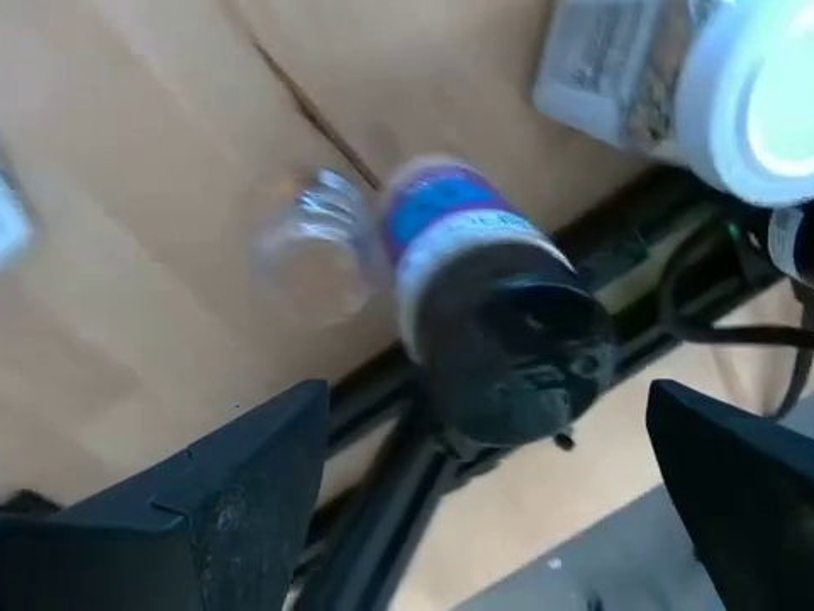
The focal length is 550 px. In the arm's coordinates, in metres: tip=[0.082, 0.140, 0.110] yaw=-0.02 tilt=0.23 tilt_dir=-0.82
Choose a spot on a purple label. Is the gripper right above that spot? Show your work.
Purple label: pixel (446, 189)
Spot straight below the gripper: (476, 360)
Error right in the picture ≈ 0.005 m, after correcting for the viewing angle (in raw pixels, the point is left of the landing spot)
Error up in the picture ≈ 0.018 m
Picture right, in the arm's axes = (cos(yaw), sin(yaw)) = (cos(-0.02), sin(-0.02)) = (1.000, -0.020)
Picture up, in the arm's axes = (-sin(yaw), cos(yaw)) = (0.020, 1.000)
Move = error right × picture right + error up × picture up = 0.005 × (1.000, -0.020) + 0.018 × (0.020, 1.000) = (0.005, 0.018) m
Goal = tip + move = (0.082, 0.140) + (0.005, 0.018) = (0.087, 0.158) m
Distance to move = √(0.005² + 0.018²) = 0.019 m
Lined up (within 0.02 m)? 0.019 < 0.02, so yes
